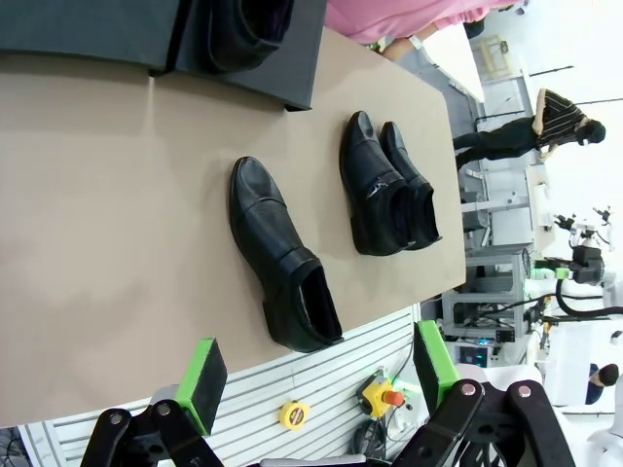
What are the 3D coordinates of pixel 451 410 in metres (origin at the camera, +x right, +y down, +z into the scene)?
(0.038, 0.047, 0.085)

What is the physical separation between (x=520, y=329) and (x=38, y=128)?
276.0cm

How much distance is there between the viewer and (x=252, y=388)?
62.5cm

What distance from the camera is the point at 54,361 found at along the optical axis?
11.34 inches

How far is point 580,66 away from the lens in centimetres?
290.8

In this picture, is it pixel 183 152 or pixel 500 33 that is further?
pixel 500 33

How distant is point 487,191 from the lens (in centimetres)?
381.9

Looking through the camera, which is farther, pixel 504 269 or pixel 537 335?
pixel 504 269

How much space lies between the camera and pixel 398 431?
0.918 metres

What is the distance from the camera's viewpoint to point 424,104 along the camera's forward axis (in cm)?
90.3

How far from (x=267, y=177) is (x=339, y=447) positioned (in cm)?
69.1

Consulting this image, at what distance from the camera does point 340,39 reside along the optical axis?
0.656m

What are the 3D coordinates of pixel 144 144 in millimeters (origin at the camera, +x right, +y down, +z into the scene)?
(-202, -113, 379)

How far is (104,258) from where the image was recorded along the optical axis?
342 mm

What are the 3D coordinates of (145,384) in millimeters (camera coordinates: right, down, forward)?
(-198, 171, 359)

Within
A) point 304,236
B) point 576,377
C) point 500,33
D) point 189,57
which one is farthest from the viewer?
point 500,33

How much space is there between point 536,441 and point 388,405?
0.838 m

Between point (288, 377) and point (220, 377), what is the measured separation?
1.950 feet

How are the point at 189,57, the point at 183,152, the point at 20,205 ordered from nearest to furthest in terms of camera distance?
the point at 20,205 → the point at 189,57 → the point at 183,152

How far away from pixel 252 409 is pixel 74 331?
409 mm

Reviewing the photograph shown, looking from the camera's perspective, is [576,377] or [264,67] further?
[576,377]

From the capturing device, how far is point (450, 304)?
266.8cm

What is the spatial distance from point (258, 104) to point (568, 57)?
4.411 m
